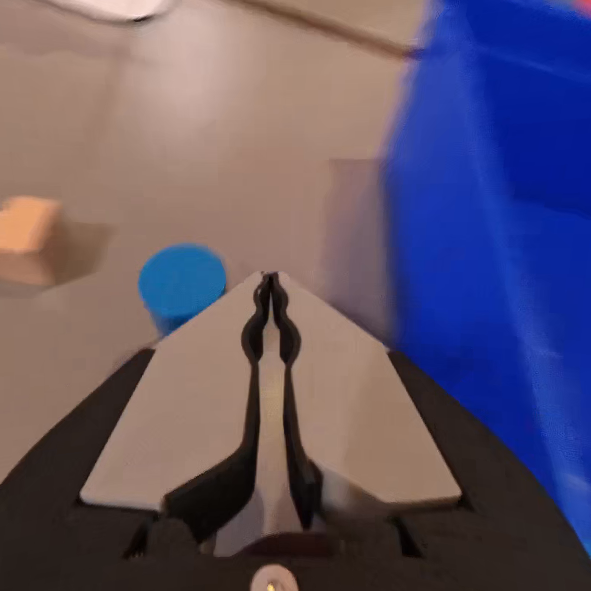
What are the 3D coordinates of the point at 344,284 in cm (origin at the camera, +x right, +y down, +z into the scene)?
(2.7, -0.5, 22.6)

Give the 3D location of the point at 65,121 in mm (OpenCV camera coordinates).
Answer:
(-138, -103, 239)

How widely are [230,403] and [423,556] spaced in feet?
0.137

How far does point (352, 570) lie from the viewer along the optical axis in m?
0.050

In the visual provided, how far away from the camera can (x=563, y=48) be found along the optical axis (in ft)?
0.765

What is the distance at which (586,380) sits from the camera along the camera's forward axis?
0.747ft

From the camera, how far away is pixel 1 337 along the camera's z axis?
0.168 metres

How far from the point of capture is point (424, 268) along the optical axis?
183 millimetres

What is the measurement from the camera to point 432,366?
0.531 feet

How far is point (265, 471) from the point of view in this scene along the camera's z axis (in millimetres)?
166

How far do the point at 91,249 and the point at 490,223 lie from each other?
0.585ft

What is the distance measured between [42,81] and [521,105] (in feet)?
0.965

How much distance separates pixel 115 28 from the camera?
29.3 cm

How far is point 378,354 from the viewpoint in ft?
0.314

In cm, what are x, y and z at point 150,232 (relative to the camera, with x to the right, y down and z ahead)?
(-7.9, -3.3, 21.3)
